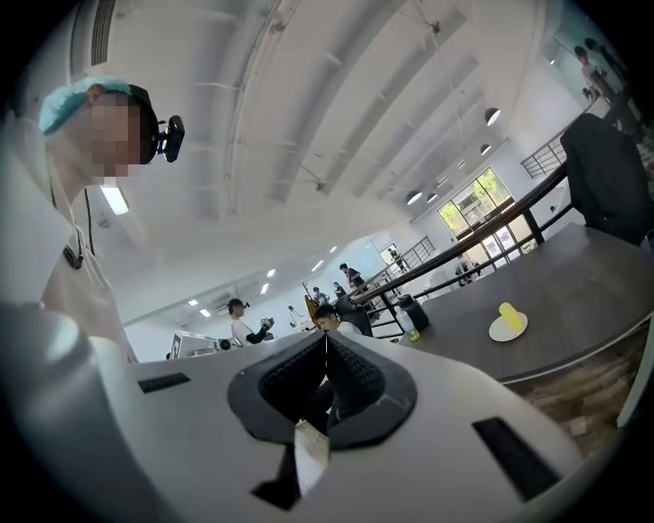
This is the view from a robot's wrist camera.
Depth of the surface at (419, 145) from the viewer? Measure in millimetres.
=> 3303 millimetres
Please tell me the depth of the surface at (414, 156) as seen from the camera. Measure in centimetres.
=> 367 centimetres
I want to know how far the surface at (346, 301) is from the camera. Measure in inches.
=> 49 inches
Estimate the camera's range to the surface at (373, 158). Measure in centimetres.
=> 334 centimetres
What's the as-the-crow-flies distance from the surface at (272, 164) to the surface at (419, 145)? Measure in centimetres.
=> 386 centimetres
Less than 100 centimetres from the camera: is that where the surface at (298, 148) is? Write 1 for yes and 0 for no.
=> 0
